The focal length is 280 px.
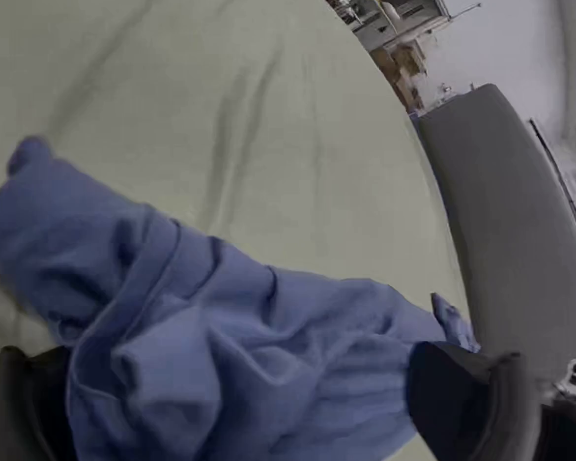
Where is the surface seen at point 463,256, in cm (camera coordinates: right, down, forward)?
(65.9, 10.5, 92.1)

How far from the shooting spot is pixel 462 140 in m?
1.073

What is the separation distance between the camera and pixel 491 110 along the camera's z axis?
996 mm

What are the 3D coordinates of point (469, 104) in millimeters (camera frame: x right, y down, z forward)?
(895, -592, 1089)

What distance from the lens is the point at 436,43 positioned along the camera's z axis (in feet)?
16.292

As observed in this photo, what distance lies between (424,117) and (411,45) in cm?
518.0

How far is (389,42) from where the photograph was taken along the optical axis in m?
5.225

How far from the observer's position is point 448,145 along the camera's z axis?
3.677 ft

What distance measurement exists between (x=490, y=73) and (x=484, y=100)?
23.705 ft

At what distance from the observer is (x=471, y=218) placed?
95.5 cm

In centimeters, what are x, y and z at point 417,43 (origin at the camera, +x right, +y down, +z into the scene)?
(285.1, -390.1, 468.3)

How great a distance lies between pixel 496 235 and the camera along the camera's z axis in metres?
0.860

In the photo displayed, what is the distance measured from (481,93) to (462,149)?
34.5 centimetres

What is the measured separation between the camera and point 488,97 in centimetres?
101.9

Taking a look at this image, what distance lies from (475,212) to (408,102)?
4842 mm

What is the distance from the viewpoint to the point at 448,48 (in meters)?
5.036

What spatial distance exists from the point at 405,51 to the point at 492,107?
5.255 m
